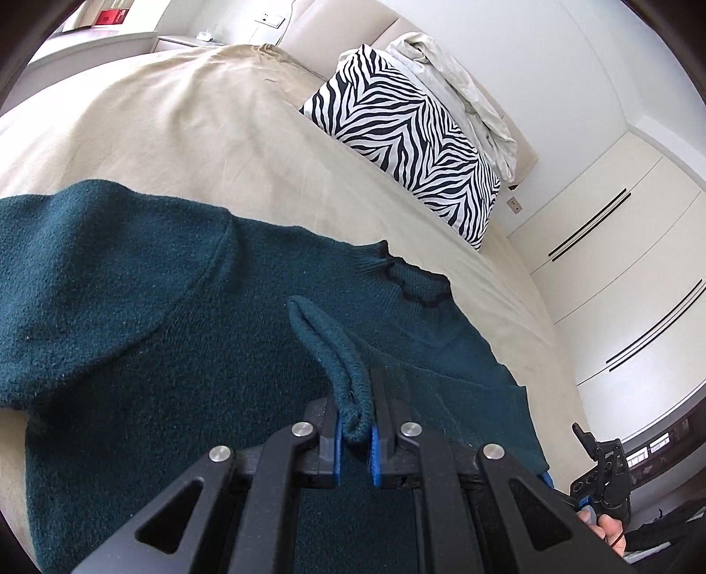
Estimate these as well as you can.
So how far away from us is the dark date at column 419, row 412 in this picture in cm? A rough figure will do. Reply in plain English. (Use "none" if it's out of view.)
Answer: none
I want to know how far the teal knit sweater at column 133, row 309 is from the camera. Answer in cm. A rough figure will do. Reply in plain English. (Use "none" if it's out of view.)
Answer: The depth of the teal knit sweater at column 133, row 309 is 9 cm.
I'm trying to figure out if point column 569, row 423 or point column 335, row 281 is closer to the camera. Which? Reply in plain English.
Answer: In the comparison between point column 569, row 423 and point column 335, row 281, the closer to the camera is point column 335, row 281.
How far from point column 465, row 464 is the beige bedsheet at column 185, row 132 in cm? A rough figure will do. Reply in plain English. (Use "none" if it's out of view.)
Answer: The direct distance between the beige bedsheet at column 185, row 132 and point column 465, row 464 works out to 32 cm.
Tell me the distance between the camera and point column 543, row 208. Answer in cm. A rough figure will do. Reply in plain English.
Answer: The depth at point column 543, row 208 is 169 cm.
